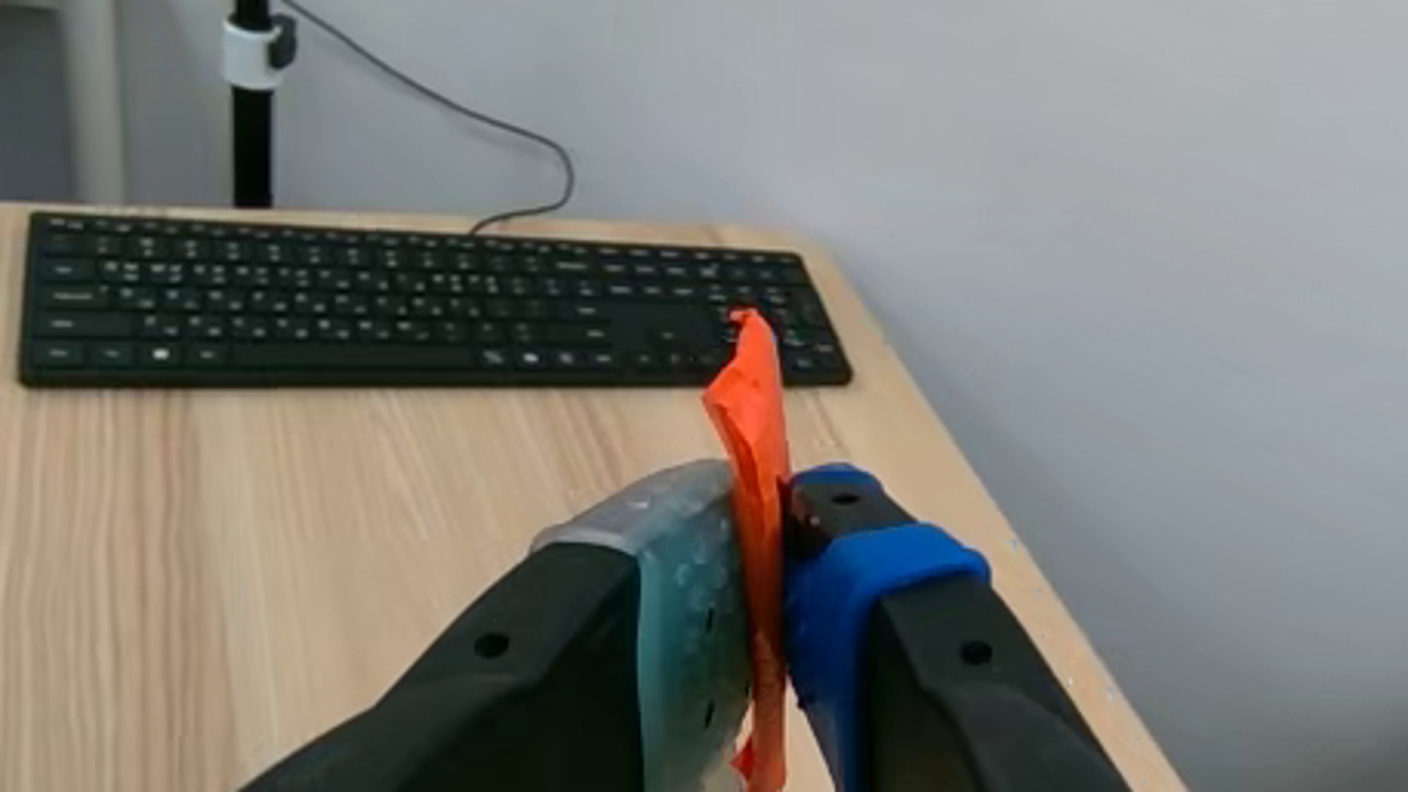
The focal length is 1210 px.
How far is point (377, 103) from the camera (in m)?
0.851
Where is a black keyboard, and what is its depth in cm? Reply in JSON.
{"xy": [140, 303], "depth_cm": 56.2}
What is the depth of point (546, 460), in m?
0.599
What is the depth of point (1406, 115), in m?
0.682
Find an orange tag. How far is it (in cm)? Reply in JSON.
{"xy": [750, 411], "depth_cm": 11.9}
